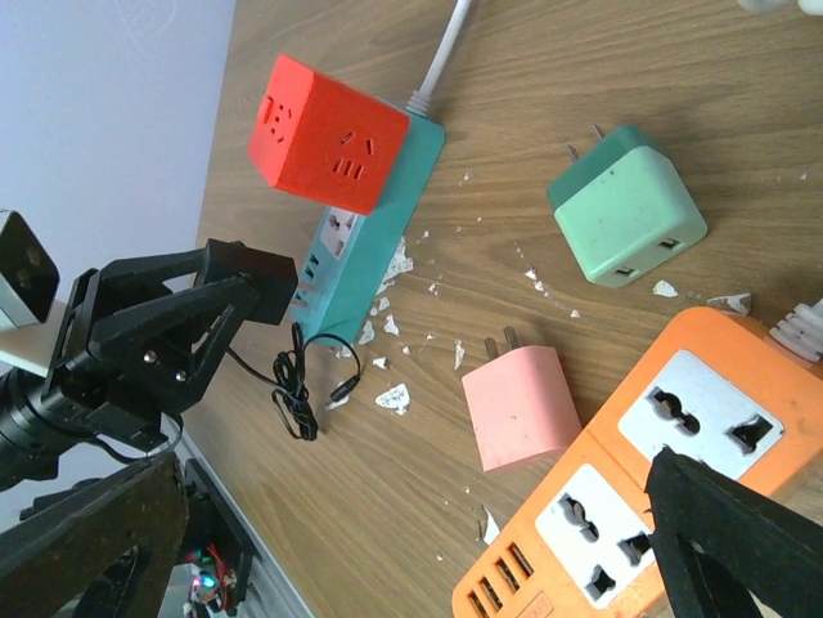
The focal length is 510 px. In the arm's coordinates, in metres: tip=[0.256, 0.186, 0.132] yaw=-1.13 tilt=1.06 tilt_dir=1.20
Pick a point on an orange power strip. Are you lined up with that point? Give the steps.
Orange power strip: pixel (715, 392)
Spot straight below the gripper: (693, 455)
Gap right in the image ≈ 0.021 m
Gap up in the image ≈ 0.019 m
Image right, in the arm's axes = (cos(yaw), sin(yaw)) = (cos(-1.13), sin(-1.13)) = (0.427, -0.904)
Image up, in the arm's axes = (-sin(yaw), cos(yaw)) = (0.904, 0.427)
Move = gap right × image right + gap up × image up = 0.021 × (0.427, -0.904) + 0.019 × (0.904, 0.427) = (0.026, -0.011) m
Goal = tip + move = (0.256, 0.186) + (0.026, -0.011) = (0.282, 0.175) m
Distance to move = √(0.026² + (-0.011)²) = 0.028 m
Lined up (within 0.02 m)? 0.028 ≥ 0.02, so no
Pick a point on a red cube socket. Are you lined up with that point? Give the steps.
Red cube socket: pixel (324, 144)
Spot straight below the gripper: (693, 455)
Gap right in the image ≈ -0.123 m
Gap up in the image ≈ 0.147 m
Image right, in the arm's axes = (cos(yaw), sin(yaw)) = (cos(-1.13), sin(-1.13)) = (0.427, -0.904)
Image up, in the arm's axes = (-sin(yaw), cos(yaw)) = (0.904, 0.427)
Move = gap right × image right + gap up × image up = -0.123 × (0.427, -0.904) + 0.147 × (0.904, 0.427) = (0.080, 0.174) m
Goal = tip + move = (0.256, 0.186) + (0.080, 0.174) = (0.336, 0.360) m
Distance to move = √(0.080² + 0.174²) = 0.192 m
Lined up (within 0.02 m)? 0.192 ≥ 0.02, so no
